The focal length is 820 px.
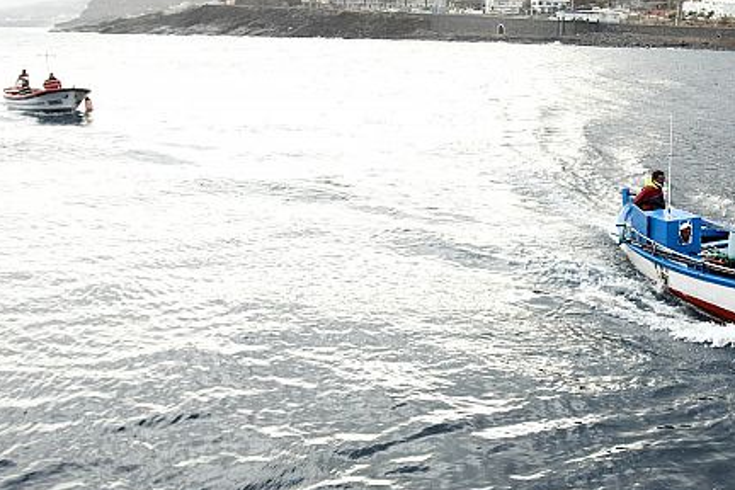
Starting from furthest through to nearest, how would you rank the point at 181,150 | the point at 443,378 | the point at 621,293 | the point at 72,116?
1. the point at 72,116
2. the point at 181,150
3. the point at 621,293
4. the point at 443,378

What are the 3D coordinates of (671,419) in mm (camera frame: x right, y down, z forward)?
(6939, 3996, 18092)

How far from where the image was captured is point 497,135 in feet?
203

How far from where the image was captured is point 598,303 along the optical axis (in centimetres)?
2589

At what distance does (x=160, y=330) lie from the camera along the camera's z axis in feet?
81.8

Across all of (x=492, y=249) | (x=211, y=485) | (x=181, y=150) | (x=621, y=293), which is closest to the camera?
(x=211, y=485)

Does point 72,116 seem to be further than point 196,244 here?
Yes

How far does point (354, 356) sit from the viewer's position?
2248cm

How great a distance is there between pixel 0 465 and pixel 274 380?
6191 millimetres

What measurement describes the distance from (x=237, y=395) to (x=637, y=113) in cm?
5890

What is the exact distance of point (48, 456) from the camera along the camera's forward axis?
1797 cm

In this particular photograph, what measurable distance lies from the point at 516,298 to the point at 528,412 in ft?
26.1

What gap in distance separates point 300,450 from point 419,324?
306 inches

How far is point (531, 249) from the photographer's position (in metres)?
31.8

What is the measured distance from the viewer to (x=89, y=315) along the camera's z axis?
26.3 meters

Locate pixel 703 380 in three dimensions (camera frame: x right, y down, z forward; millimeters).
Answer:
(8504, 3434, 19947)

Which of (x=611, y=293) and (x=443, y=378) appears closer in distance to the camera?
(x=443, y=378)

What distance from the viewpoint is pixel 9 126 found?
232 ft

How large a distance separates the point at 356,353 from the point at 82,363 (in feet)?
23.1

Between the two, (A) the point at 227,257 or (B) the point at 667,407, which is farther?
(A) the point at 227,257

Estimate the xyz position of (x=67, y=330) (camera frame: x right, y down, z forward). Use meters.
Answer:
(-8.50, 2.48, 25.10)

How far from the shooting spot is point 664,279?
2604 cm

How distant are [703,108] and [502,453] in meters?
64.3
